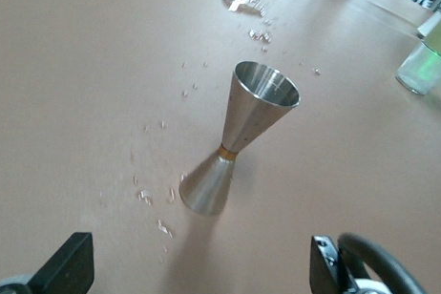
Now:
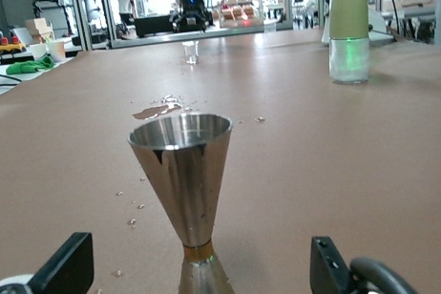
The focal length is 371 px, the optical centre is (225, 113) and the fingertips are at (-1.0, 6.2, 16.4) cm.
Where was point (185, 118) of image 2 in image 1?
[275, 74]
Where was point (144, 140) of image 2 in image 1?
[241, 72]
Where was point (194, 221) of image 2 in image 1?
[237, 137]
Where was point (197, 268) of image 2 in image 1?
[220, 161]
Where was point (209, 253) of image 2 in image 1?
[232, 158]
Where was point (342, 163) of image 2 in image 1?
[350, 150]
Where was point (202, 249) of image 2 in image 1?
[230, 154]
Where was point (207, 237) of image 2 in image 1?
[238, 150]
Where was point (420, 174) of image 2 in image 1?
[396, 195]
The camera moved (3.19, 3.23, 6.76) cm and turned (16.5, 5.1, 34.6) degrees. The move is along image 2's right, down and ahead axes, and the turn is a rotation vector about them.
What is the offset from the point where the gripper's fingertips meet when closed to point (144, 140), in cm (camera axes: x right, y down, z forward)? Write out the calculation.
Match in image 1: (241, 72)
Lens distortion: small
Corrected for the turn = (241, 72) rotated by (-16.5, -5.1, -34.6) degrees = (215, 181)
Shift in x = 215 - 144 = 71 px
Pixels from centre = 215 - 225 = -10 px
Depth = (focal length * move right - pixels from centre * move ahead) / shift = (371 * 3.19 - (-10) * 6.76) / 71 = (1183.49 - (-67.6)) / 71 = 1251.09 / 71 = 17.6 cm
Right of the camera = (x - centre x) * depth / focal length = (144 - 225) * 17.6 / 371 = -3.8 cm
Down from the camera = (y - centre y) * depth / focal length = (140 - 113) * 17.6 / 371 = 1.3 cm
Offset = (right, down, depth) - fingertips = (-3.8, 1.3, 17.6) - (-1.0, 6.2, 16.4) = (-2.8, -4.9, 1.2) cm
Would closing now pinch that exact spot? no
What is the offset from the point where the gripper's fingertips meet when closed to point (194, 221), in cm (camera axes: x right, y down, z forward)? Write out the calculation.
Match in image 1: (237, 137)
Lens distortion: small
Corrected for the turn = (237, 137) rotated by (-16.5, -5.1, -34.6) degrees = (250, 241)
Shift in x = 250 - 194 = 56 px
Pixels from centre = 250 - 225 = 25 px
Depth = (focal length * move right - pixels from centre * move ahead) / shift = (371 * 3.19 - 25 * 6.76) / 56 = (1183.49 - 169) / 56 = 1014.49 / 56 = 18.1 cm
Right of the camera = (x - centre x) * depth / focal length = (194 - 225) * 18.1 / 371 = -1.5 cm
Down from the camera = (y - centre y) * depth / focal length = (221 - 113) * 18.1 / 371 = 5.3 cm
Offset = (right, down, depth) - fingertips = (-1.5, 5.3, 18.1) - (-1.0, 6.2, 16.4) = (-0.5, -0.9, 1.7) cm
Would closing now pinch that exact spot? no
